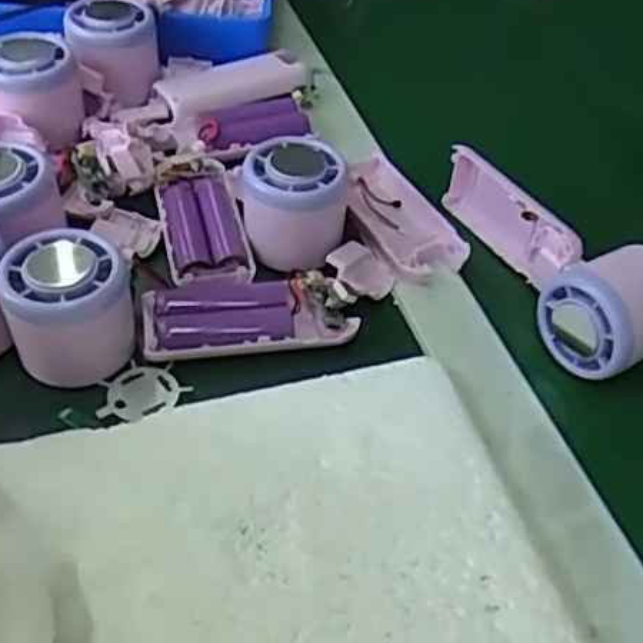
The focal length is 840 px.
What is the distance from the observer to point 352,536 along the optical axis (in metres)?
0.338

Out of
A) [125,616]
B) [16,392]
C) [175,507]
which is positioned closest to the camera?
[125,616]

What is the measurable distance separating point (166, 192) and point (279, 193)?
0.273ft

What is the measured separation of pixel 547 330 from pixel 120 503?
0.750 feet

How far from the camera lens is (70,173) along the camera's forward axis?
0.481 metres

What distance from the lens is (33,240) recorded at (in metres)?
0.390

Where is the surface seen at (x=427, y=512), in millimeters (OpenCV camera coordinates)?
(45, 80, 347)

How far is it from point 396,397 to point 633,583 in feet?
0.427

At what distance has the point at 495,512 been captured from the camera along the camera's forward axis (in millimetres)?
347

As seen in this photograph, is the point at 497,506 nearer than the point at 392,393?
Yes

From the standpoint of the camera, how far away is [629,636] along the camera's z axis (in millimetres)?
325

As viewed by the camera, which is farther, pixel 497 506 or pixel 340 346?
pixel 340 346

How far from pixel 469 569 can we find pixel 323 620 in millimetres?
62

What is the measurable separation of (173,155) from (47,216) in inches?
4.27

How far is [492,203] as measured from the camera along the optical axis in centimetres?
48.0

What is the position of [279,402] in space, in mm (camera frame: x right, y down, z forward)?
(-19, 37, 387)

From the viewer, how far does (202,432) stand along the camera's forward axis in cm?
37.4

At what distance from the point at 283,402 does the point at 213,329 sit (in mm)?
55

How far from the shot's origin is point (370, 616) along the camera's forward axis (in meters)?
0.316

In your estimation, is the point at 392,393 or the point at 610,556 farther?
the point at 392,393

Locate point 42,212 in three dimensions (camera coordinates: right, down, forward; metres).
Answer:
(-0.138, -0.054, 0.421)

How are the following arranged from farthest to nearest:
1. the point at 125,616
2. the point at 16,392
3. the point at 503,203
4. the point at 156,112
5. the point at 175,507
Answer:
the point at 156,112
the point at 503,203
the point at 16,392
the point at 175,507
the point at 125,616

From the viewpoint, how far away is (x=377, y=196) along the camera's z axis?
0.503 metres
